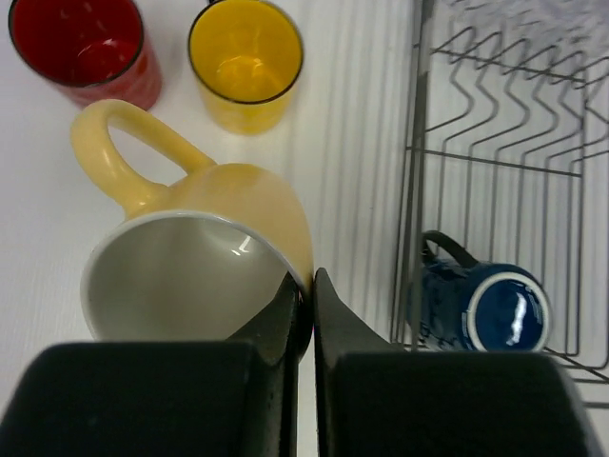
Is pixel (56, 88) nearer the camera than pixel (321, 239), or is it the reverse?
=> pixel (56, 88)
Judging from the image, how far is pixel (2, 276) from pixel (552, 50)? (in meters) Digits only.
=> 0.594
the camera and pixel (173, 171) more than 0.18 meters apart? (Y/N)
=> Y.
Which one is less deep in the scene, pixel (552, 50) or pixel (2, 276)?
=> pixel (2, 276)
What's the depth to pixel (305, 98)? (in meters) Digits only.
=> 0.376
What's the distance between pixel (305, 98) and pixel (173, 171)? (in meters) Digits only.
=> 0.149
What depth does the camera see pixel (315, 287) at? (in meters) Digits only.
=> 0.122
